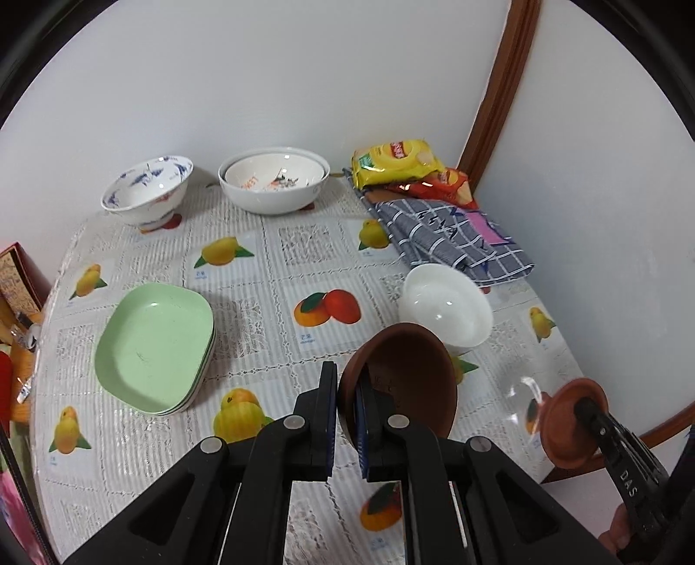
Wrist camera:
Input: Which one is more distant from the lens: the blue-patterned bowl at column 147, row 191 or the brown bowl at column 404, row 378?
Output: The blue-patterned bowl
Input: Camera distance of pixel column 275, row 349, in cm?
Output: 29 cm
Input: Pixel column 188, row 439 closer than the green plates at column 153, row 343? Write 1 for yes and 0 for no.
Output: 1
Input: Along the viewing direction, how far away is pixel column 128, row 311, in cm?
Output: 25 cm
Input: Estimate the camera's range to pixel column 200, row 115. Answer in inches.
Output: 14 in
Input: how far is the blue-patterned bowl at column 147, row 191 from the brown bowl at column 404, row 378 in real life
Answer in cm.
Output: 55 cm
